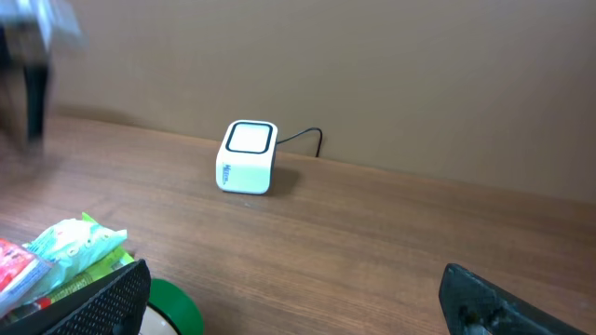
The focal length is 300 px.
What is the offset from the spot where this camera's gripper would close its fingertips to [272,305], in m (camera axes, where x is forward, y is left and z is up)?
(0.210, 0.023, -0.106)

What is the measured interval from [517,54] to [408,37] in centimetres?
17.0

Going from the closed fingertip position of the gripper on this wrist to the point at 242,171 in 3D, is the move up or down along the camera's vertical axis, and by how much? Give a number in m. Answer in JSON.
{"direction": "up", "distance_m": 0.027}

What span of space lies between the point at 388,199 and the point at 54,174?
57.3cm

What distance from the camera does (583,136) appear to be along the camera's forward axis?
0.498m

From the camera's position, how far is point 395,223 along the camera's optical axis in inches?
17.55

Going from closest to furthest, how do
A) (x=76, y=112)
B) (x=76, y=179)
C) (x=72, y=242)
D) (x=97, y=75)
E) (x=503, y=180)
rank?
1. (x=72, y=242)
2. (x=76, y=179)
3. (x=503, y=180)
4. (x=97, y=75)
5. (x=76, y=112)

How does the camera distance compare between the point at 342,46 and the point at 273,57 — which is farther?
the point at 273,57

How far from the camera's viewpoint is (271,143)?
1.678ft

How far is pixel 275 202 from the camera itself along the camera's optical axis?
0.478 meters

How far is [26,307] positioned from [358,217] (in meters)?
0.386

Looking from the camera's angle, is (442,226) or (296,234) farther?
(442,226)

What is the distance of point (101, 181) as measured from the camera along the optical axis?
1.644 feet

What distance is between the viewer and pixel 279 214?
450mm

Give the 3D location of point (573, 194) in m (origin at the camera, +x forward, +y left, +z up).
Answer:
(0.539, -0.501, -0.049)

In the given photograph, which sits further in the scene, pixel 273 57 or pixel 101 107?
pixel 101 107

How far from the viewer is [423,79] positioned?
53.0cm

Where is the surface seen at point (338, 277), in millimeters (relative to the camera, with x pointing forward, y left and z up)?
(344, -49, -127)

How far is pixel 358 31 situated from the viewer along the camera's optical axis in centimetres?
52.8

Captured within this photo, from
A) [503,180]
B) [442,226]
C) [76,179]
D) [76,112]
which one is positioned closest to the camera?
[442,226]

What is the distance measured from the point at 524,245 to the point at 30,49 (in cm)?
59.2

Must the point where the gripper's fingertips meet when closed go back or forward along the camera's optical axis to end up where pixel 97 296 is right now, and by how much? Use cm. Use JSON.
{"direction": "back", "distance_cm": 2.4}

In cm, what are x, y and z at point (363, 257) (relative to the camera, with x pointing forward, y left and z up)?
(37.7, -8.6, -11.3)

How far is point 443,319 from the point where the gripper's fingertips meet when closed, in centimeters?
28.2

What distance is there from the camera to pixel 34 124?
231 millimetres

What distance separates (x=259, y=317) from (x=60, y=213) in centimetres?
33.0

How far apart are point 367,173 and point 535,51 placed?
32.9 centimetres
